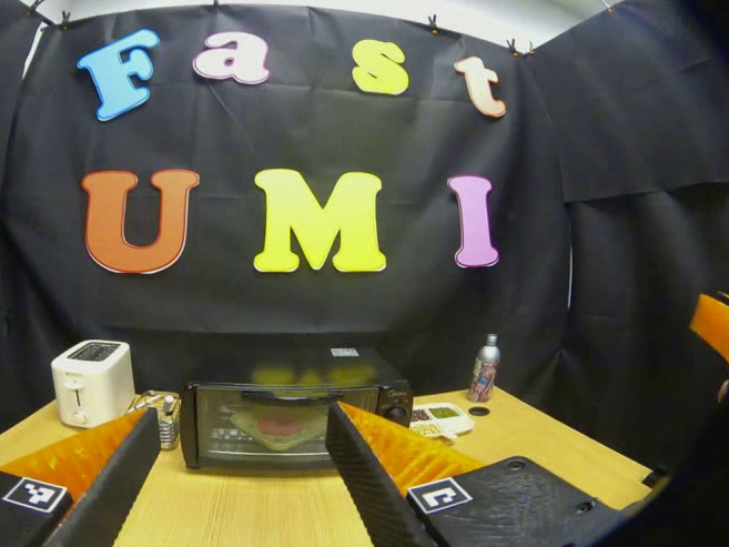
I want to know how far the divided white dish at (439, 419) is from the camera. about 66.2 cm
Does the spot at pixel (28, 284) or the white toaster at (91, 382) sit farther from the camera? the spot at pixel (28, 284)
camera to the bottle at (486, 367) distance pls about 75.1 cm
